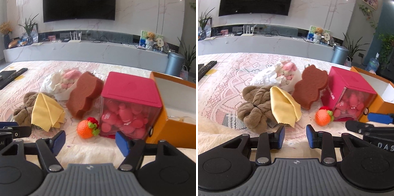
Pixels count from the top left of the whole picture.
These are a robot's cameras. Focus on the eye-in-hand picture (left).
### Using depth, how far is the open orange box at pixel (190, 134) from the brown plush towel at pixel (25, 108)?
Roughly 15.8 in.

### The brown sponge at pixel (83, 95) and the yellow cloth at pixel (44, 113): distance?
Straight line: 4.2 in.

### If you measured straight from the orange knitted fruit at pixel (86, 129) to the spot at (79, 134) with a ruler, what would you get?
About 0.9 in, straight-line.

### What's the spatial distance between the spot at (39, 47) and the spot at (166, 95)?
That's roughly 83.7 in.

### Between the brown plush towel at pixel (25, 108) and the spot at (84, 33), which is at greater depth?
That's the spot at (84, 33).

### Compute the norm of the vector from the spot at (111, 58) to the spot at (84, 33).
About 25.9 in, straight-line.

### Say which is more distant from the camera: the brown sponge at pixel (83, 95) or the orange knitted fruit at pixel (86, 129).
That's the brown sponge.

### How much deeper does the spot at (39, 47) sit in the image than the open orange box at pixel (190, 134)?
Depth difference is 64.9 in.

